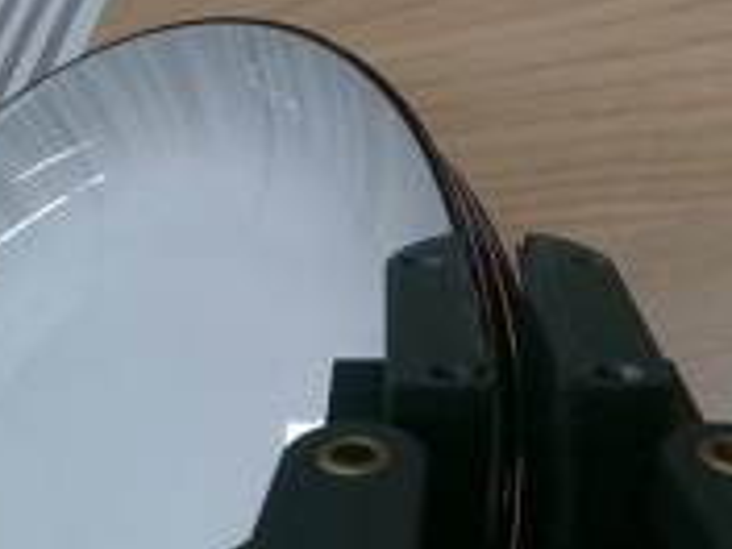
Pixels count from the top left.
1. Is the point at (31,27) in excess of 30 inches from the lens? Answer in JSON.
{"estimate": false}
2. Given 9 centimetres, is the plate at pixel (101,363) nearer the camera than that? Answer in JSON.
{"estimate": false}
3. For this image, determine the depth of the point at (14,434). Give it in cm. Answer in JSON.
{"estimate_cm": 18.6}
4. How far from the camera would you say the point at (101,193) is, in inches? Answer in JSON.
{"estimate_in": 7.5}
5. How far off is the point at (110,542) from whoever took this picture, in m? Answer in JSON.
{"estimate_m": 0.159}
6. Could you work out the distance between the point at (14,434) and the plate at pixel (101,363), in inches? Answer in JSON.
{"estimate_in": 1.0}
